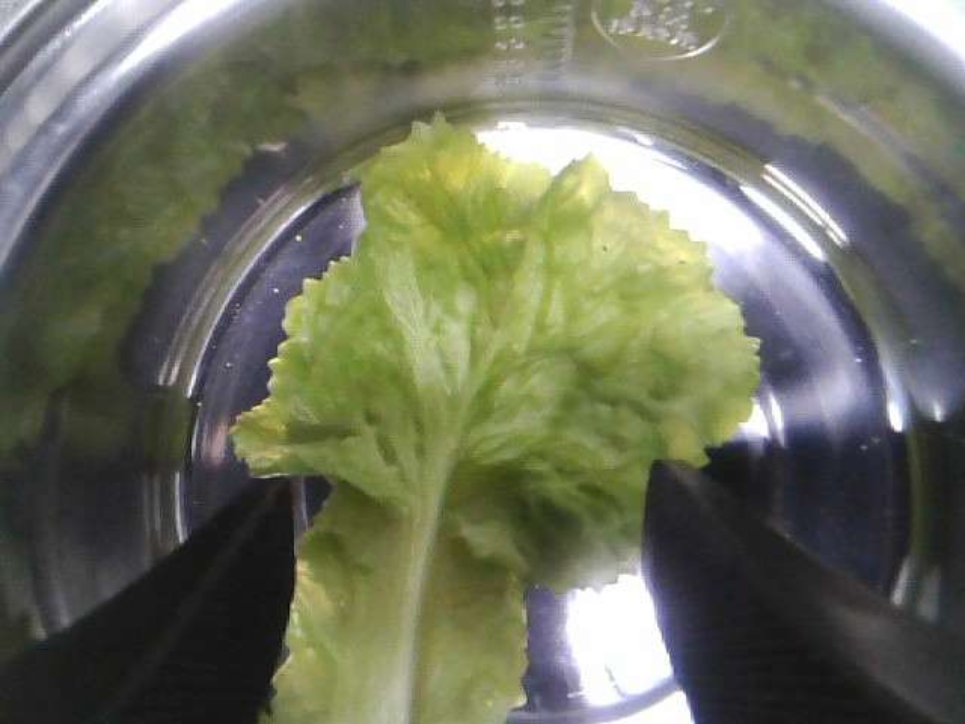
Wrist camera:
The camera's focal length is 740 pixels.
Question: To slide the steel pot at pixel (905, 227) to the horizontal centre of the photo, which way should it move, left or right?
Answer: left

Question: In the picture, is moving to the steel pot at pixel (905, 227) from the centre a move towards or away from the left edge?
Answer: away from

